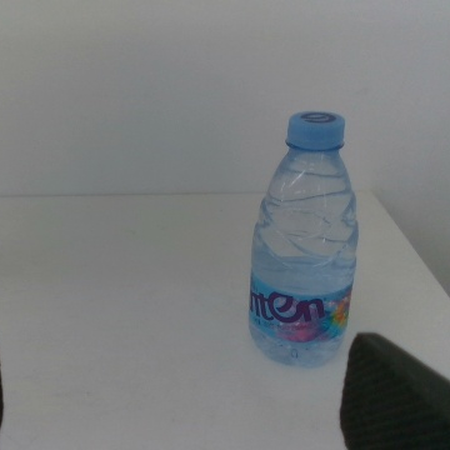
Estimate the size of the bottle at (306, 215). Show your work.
True size ≈ 16.3 cm
Opposite edges: (295, 364), (315, 111)
Size in pixels = sqrt((315 - 295)^2 + (364 - 111)^2) = 254 px
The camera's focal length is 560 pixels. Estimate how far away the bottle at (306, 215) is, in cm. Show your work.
Depth = focal length * true size / size in pixels = 560 * 16.3 / 254 = 35.9 cm
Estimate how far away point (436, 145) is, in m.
0.60
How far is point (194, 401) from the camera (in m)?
0.36
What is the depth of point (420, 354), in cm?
39.2
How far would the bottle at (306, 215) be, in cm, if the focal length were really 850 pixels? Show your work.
Depth = focal length * true size / size in pixels = 850 * 16.3 / 254 = 54.5 cm
